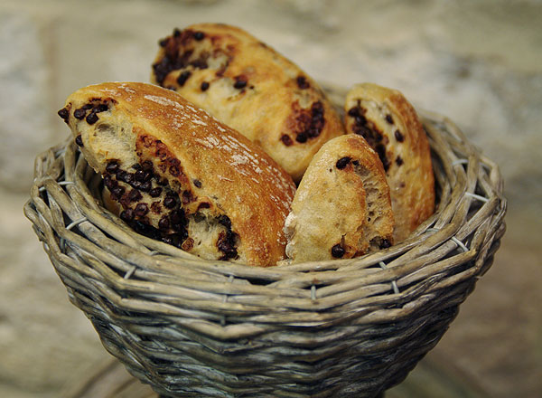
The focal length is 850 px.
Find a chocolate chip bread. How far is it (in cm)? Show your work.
Location: (182, 172)
Opposite edges: (70, 96), (285, 244)
Apparent size = √((285 − 70)² + (244 − 96)²) = 261 px
Actual size ≈ 12.8 cm
Depth = focal length × actual size / apparent size = 850 × 12.8 / 261 = 41.7 cm
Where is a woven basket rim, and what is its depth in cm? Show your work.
Location: (303, 274)
Opposite edges: (32, 220), (502, 213)
Apparent size = √((502 − 32)² + (220 − 213)²) = 470 px
Actual size ≈ 22.9 cm
Depth = focal length × actual size / apparent size = 850 × 22.9 / 470 = 41.4 cm
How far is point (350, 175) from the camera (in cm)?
41.3
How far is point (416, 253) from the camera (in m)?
0.40
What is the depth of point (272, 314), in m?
0.37
